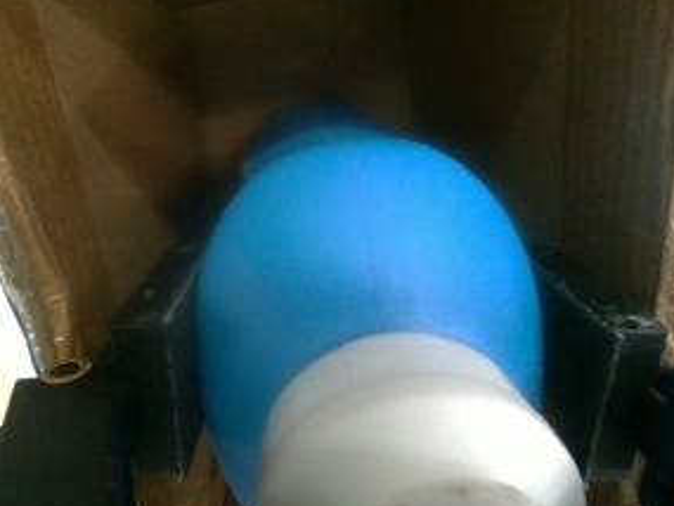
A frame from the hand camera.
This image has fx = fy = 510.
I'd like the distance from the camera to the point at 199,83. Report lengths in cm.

21.3 centimetres.

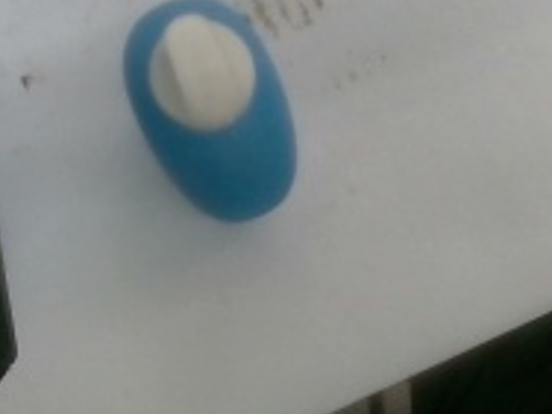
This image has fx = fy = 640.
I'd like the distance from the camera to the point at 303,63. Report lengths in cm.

38.7 centimetres.

